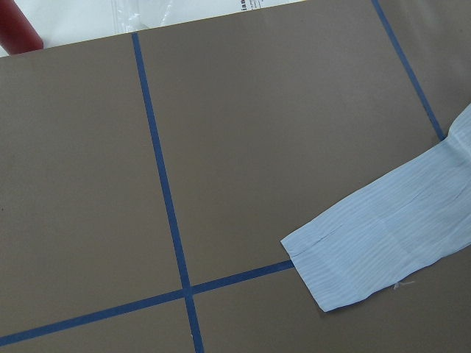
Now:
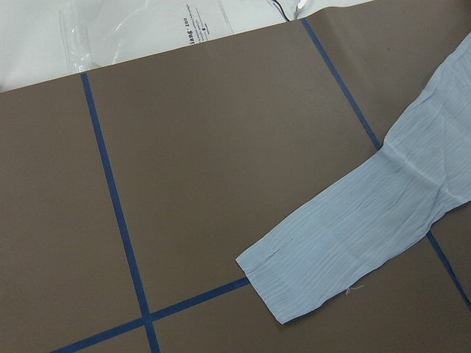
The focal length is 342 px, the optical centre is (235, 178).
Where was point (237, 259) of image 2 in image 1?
[282, 241]
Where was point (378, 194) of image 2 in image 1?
[437, 187]
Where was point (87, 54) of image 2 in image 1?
[136, 14]
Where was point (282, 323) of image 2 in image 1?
[325, 311]
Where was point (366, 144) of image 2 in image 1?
[429, 133]
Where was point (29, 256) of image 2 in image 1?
[72, 217]
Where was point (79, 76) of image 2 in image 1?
[130, 35]
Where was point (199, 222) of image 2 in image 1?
[245, 199]
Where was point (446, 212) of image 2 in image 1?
out of view
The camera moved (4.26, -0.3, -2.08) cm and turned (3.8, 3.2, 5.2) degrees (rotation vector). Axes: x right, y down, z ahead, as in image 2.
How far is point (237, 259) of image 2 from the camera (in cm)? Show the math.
In image 1: (282, 241)
Lens distortion: small
With the camera's turn undone = (282, 241) rotated by (-3.8, -3.2, -5.2) degrees = (270, 261)
Parallax in x = 270 - 237 = 33 px
Pixels from centre = 270 - 235 = 35 px
Depth = (focal length × move right - pixels from centre × move ahead) / parallax = (342 × 4.26 - 35 × (-2.08)) / 33 = (1456.92 - (-72.8)) / 33 = 1529.72 / 33 = 46.4 cm
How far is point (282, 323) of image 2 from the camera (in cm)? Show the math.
In image 1: (325, 311)
Lens distortion: small
With the camera's turn undone = (325, 311) rotated by (-3.8, -3.2, -5.2) degrees = (320, 328)
Parallax in x = 320 - 282 = 38 px
Pixels from centre = 320 - 235 = 85 px
Depth = (focal length × move right - pixels from centre × move ahead) / parallax = (342 × 4.26 - 85 × (-2.08)) / 38 = (1456.92 - (-176.8)) / 38 = 1633.72 / 38 = 43.0 cm
